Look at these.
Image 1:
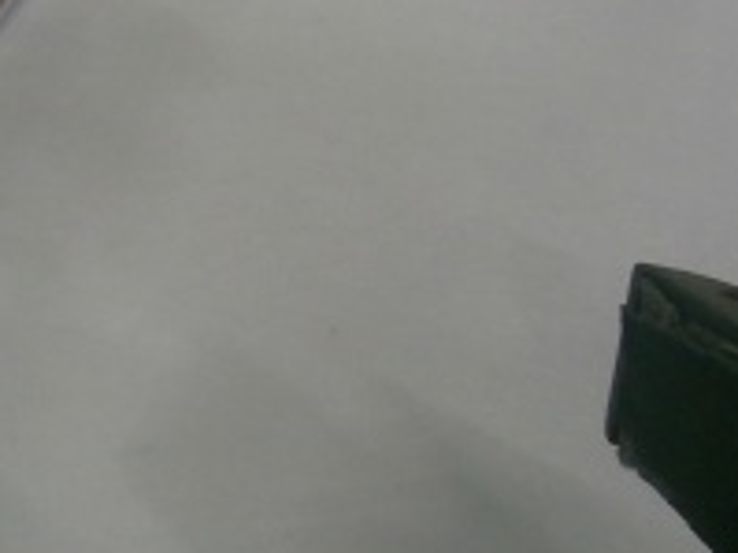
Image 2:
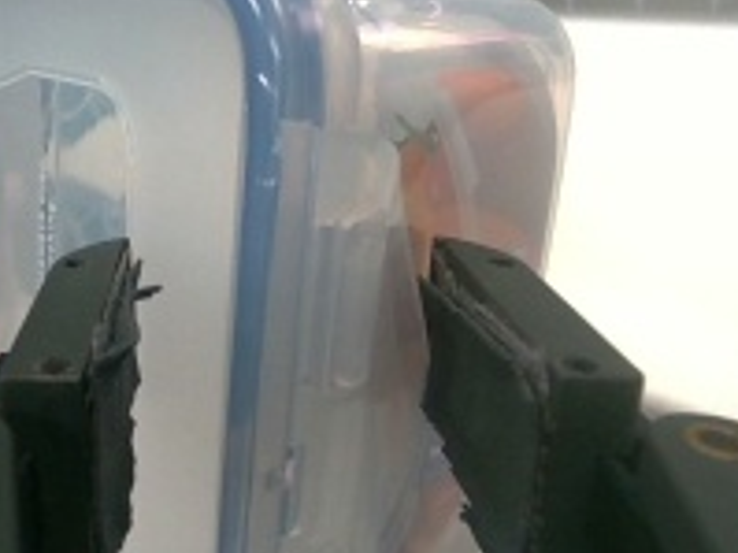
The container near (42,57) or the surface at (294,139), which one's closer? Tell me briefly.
I'd say the surface at (294,139).

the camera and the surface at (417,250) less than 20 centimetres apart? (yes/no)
yes

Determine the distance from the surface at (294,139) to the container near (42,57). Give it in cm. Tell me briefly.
I get 7.9 centimetres.

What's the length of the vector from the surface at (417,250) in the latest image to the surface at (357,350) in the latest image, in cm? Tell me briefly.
1.5 centimetres

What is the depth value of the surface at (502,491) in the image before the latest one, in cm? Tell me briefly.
About 13.8 centimetres from the camera.

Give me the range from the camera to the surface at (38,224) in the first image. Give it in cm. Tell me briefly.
Its depth is about 14.8 centimetres.

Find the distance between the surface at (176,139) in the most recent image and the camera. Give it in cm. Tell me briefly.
Around 9.7 centimetres.

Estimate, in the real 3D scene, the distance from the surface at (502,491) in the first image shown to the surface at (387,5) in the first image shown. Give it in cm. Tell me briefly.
roughly 10.7 centimetres

